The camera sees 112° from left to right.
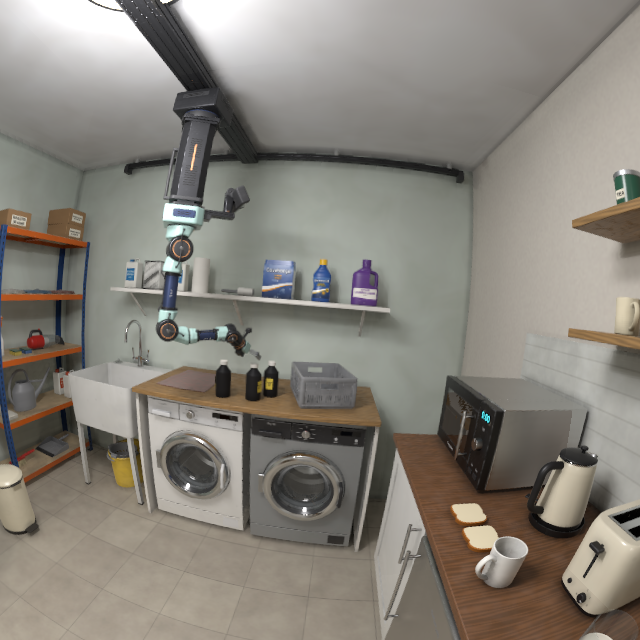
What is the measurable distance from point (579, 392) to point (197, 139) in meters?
1.84

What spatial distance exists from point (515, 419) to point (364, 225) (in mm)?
1623

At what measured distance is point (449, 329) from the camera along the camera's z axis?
2.13 m

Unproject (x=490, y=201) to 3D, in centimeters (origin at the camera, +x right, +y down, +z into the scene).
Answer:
(106.6, -74.1, 177.5)

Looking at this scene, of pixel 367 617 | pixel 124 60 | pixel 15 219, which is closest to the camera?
pixel 124 60

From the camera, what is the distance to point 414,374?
7.102 ft

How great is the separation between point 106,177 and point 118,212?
0.40m

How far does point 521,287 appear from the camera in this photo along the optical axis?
1.41 metres

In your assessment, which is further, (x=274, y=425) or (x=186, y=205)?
(x=274, y=425)

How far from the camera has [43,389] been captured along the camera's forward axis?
2059 millimetres

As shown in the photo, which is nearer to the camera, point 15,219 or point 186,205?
point 186,205

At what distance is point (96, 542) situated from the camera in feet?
4.17

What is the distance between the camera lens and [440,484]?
3.063ft

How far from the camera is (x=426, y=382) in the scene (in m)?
2.16

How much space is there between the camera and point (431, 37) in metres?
0.86

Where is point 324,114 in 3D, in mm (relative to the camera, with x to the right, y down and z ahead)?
(25, -1142, 1582)

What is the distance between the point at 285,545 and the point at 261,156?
2.54 metres

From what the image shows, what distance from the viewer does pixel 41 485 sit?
1.56 metres

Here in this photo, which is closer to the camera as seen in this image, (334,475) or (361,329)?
(334,475)

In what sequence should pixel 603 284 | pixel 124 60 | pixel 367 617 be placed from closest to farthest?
pixel 603 284 < pixel 124 60 < pixel 367 617

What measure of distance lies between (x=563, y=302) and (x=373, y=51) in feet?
4.15

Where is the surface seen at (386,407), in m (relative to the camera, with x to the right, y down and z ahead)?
(0.460, 0.606, 2.190)

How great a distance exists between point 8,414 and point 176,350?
4.588ft
